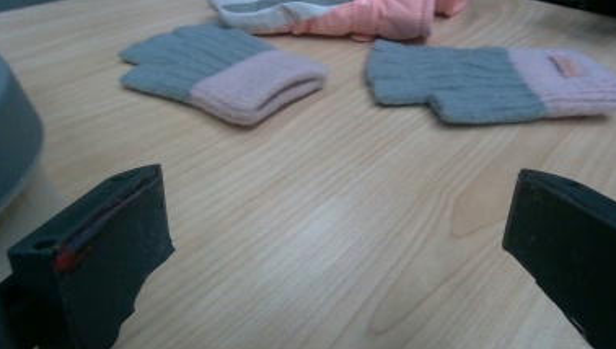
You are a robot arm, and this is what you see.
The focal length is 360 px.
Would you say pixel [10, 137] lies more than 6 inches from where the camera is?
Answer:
no
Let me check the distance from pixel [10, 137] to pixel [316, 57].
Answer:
Around 9.6 inches.
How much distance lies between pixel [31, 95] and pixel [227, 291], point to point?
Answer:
8.5 inches
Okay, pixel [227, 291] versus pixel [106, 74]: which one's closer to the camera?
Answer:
Pixel [227, 291] sits closer.
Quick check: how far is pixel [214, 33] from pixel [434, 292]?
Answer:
Around 10.4 inches.
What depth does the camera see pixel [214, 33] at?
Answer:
Somewhere near 11.7 inches.
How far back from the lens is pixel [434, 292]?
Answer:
Depth: 5.4 inches.
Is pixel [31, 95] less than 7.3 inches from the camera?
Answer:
no
